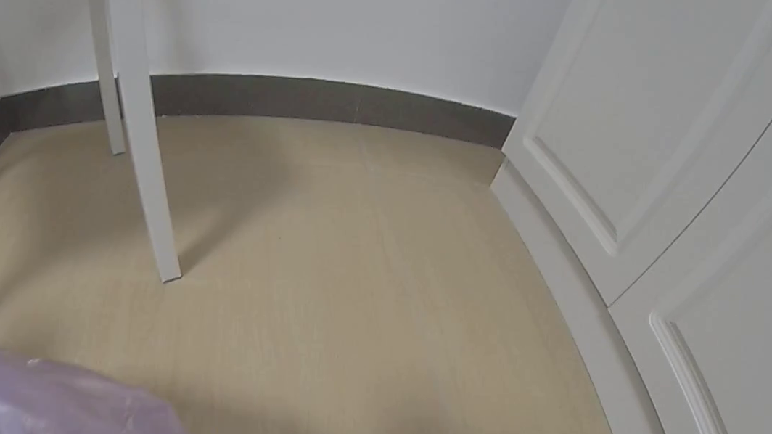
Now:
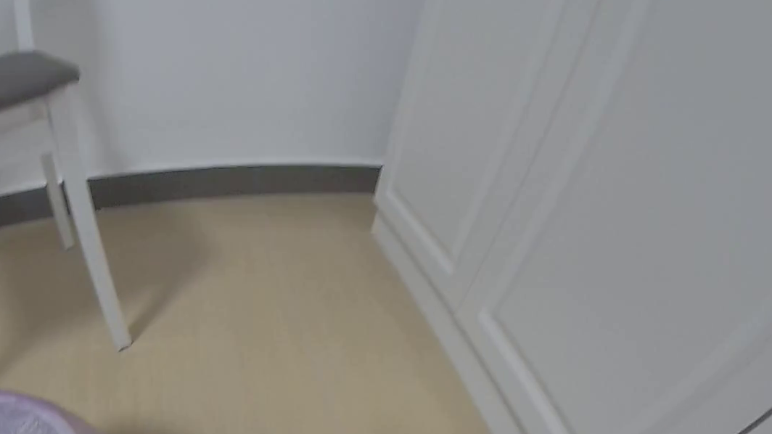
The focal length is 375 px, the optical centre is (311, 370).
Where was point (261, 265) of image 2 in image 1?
[359, 202]
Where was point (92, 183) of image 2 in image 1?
[155, 80]
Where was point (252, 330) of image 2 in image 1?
[344, 282]
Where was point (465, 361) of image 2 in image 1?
[606, 371]
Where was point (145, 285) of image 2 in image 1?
[207, 205]
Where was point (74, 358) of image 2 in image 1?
[103, 287]
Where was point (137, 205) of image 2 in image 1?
[209, 115]
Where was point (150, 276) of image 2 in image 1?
[216, 196]
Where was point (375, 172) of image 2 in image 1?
[507, 121]
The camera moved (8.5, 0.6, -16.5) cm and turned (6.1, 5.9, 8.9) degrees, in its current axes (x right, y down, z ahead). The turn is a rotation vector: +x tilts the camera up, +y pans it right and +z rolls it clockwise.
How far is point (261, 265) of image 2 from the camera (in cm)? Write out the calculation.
Match in image 1: (359, 202)
Lens distortion: too large to triangulate
Depth ≈ 79.3 cm
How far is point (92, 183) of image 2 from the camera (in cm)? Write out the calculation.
Match in image 1: (155, 80)
Lens distortion: too large to triangulate
Depth ≈ 80.0 cm
